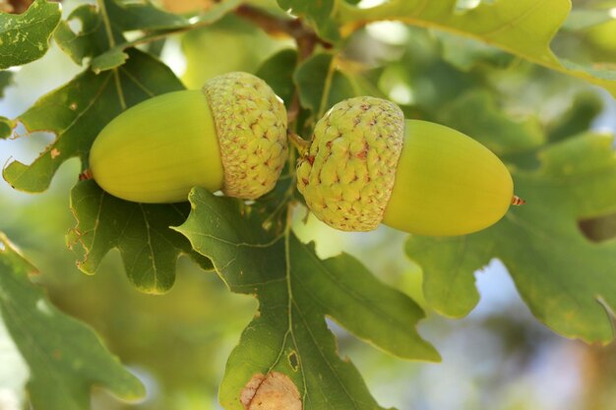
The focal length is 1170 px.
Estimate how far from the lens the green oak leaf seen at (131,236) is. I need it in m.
approximately 0.167 m

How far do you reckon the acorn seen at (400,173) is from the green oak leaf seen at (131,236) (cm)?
approximately 4.0 cm

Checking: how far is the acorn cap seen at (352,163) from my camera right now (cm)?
approximately 15.4 cm

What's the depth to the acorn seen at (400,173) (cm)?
approximately 15.5 cm

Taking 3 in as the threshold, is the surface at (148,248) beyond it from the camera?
yes

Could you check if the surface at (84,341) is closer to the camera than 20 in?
yes

